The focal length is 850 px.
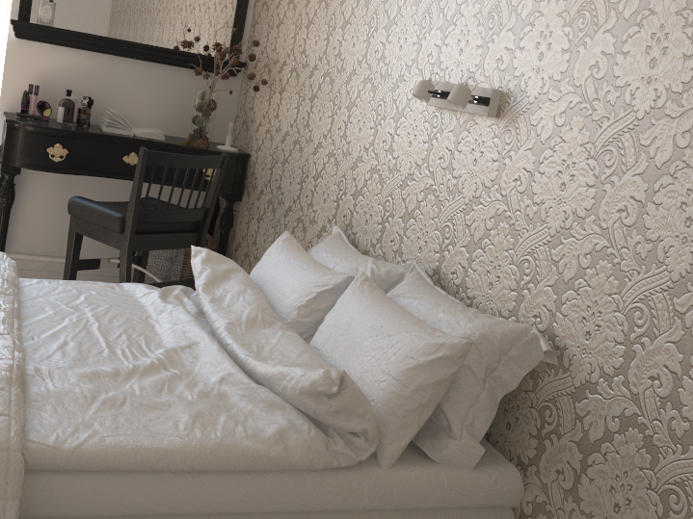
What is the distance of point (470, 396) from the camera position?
6.38 ft

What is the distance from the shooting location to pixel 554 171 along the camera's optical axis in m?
1.98

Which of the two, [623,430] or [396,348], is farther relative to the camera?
[396,348]

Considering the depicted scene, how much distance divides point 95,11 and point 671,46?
2.91m

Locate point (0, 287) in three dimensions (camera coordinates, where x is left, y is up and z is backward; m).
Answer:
(0.89, -0.07, -2.16)

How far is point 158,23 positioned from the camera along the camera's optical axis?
157 inches

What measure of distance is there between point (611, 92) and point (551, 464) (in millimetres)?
815

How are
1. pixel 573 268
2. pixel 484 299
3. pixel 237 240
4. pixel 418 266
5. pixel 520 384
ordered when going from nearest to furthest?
1. pixel 573 268
2. pixel 520 384
3. pixel 484 299
4. pixel 418 266
5. pixel 237 240

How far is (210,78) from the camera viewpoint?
160 inches

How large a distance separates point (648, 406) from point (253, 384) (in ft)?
2.64

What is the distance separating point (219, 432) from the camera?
1704 millimetres

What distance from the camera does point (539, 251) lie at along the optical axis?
2.01 meters

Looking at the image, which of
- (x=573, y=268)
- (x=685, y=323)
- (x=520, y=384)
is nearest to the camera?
(x=685, y=323)

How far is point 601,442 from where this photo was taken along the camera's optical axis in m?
1.78

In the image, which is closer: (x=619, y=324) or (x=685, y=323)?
(x=685, y=323)

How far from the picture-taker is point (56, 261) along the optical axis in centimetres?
407

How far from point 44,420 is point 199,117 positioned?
2.50m

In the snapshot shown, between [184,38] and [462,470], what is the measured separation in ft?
9.29

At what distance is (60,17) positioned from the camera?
3.80 meters

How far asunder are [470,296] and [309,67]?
1521 millimetres

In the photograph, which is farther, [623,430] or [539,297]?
[539,297]

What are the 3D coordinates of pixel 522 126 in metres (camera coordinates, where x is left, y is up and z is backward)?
(-0.43, 0.33, -2.10)

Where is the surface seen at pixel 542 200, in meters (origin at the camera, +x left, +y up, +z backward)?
(-0.46, 0.14, -2.01)
